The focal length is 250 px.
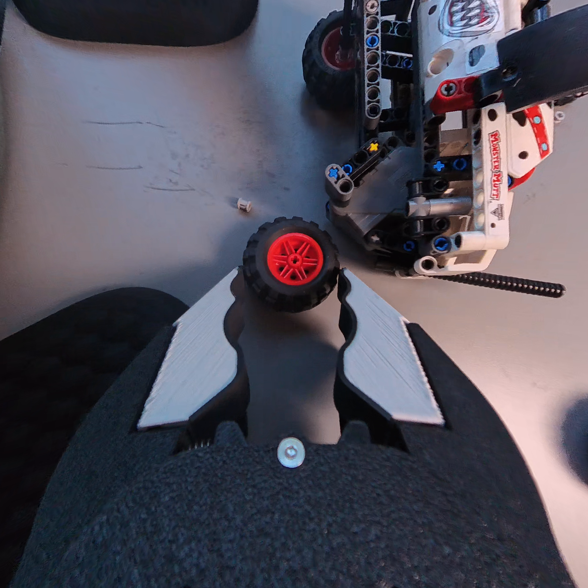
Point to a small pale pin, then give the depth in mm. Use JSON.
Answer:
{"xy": [244, 204], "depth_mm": 165}

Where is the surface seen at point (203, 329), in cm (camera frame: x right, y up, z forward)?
(-3.3, -1.3, 9.0)

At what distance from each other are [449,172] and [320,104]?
13.3cm

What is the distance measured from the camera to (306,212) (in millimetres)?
170

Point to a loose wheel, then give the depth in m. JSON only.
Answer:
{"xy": [291, 264], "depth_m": 0.135}

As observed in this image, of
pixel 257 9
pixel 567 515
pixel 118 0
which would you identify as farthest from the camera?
pixel 257 9

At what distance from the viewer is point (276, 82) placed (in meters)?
0.190

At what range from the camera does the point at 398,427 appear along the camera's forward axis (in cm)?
6.1

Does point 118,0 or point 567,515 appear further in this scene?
point 118,0

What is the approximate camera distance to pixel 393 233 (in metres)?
0.122

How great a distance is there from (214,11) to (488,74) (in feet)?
0.676

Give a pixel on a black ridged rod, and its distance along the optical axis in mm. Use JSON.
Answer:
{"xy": [496, 283], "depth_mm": 159}

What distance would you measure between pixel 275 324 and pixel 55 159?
0.193m

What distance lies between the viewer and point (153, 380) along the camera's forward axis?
0.071 metres

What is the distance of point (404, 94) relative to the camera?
0.406 ft

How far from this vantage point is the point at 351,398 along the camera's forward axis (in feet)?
0.231

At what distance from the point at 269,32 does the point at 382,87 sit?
103 millimetres

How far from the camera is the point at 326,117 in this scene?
0.185m

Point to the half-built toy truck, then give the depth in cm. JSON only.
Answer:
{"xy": [445, 159], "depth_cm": 10.2}

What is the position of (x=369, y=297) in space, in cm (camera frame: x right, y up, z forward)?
(3.3, -0.2, 10.6)

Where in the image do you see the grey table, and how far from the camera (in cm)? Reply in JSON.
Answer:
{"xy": [127, 152], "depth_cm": 17.5}

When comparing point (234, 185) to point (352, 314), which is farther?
point (234, 185)
